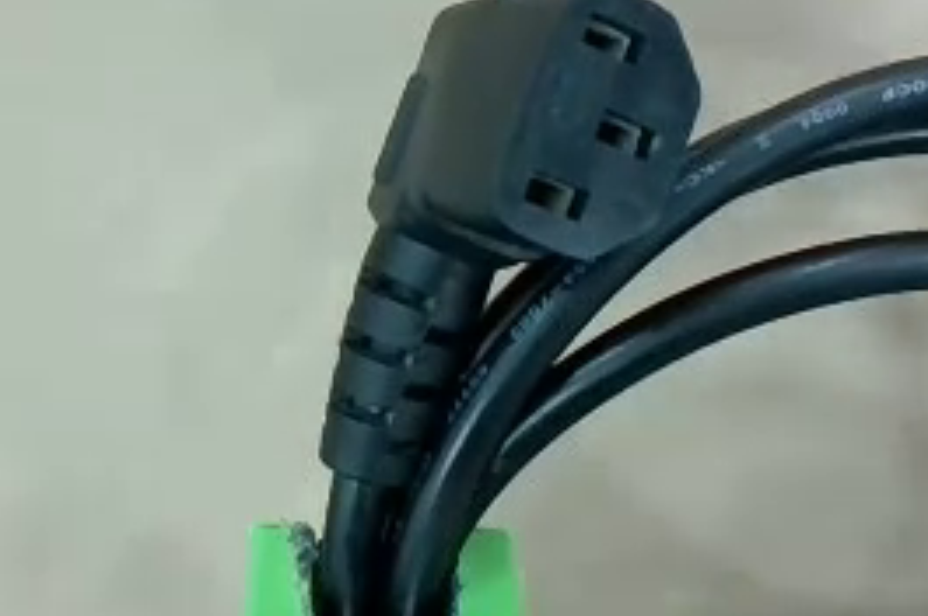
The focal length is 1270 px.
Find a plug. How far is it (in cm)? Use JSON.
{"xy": [551, 103], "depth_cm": 11.0}
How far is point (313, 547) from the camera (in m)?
0.139
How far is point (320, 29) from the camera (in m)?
0.191
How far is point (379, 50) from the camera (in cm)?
19.0
